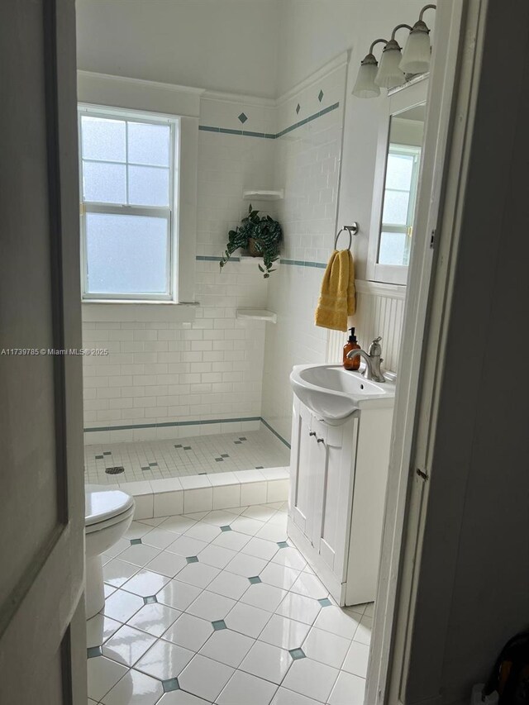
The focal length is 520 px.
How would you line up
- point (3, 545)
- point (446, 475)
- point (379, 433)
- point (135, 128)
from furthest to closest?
point (135, 128)
point (379, 433)
point (446, 475)
point (3, 545)

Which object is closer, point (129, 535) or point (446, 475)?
point (446, 475)

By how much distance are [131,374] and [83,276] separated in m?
0.78

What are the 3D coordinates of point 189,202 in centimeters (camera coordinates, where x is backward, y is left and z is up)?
(-369, 53, 107)

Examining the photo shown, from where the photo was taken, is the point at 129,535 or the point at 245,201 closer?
the point at 129,535

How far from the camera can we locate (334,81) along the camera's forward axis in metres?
2.92

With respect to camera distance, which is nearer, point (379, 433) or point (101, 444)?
point (379, 433)

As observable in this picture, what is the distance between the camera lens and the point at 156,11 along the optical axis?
3.38m

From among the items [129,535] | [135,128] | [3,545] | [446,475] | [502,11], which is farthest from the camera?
[135,128]

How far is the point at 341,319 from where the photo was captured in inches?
107

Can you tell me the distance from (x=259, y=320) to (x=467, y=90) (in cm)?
289

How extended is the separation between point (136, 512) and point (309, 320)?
155 cm

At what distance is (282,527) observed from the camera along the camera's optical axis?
2867 millimetres

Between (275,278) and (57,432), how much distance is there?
10.5 feet

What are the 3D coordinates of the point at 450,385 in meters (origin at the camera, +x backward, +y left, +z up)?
(-1.33, -0.48, -0.08)

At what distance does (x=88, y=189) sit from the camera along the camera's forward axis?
3.52m

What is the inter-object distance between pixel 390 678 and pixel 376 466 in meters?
0.78

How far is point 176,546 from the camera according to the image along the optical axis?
8.66 feet

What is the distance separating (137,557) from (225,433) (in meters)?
1.67

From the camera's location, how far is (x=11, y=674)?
0.61m

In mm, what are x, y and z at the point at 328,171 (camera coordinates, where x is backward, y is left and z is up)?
(-3035, -375, 1061)

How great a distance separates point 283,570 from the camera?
248cm

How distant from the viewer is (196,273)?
3.82 m
